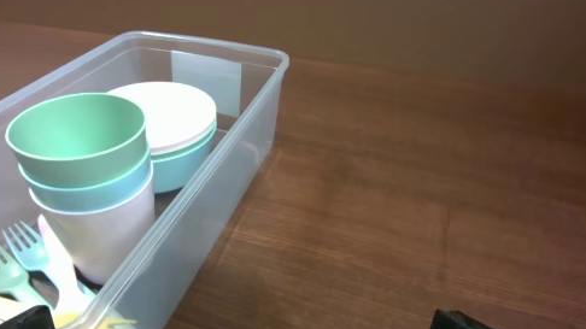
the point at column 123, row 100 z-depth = 234 millimeters
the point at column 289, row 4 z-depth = 590 millimeters
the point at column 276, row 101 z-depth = 365 millimeters
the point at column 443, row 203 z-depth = 373 millimeters
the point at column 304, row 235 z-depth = 327 millimeters
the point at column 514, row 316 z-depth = 282 millimeters
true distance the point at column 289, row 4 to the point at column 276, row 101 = 287 millimeters
